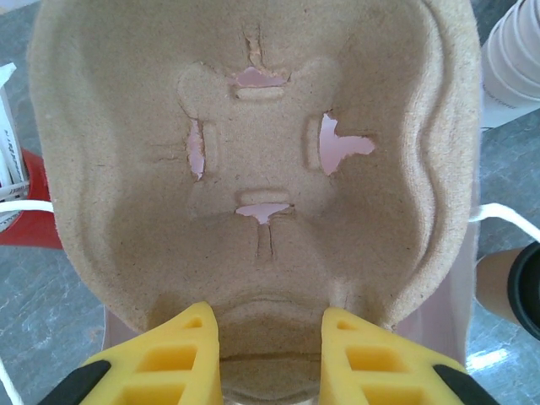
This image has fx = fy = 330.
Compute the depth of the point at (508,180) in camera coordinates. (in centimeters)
roughly 36.8 cm
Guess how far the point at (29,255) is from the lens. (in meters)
roughly 0.380 m
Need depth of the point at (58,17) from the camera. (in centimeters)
roughly 7.4 cm
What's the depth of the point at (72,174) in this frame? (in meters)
roughly 0.081 m
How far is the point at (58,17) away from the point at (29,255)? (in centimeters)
roughly 39.4 cm
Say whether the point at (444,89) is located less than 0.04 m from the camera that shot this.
nope
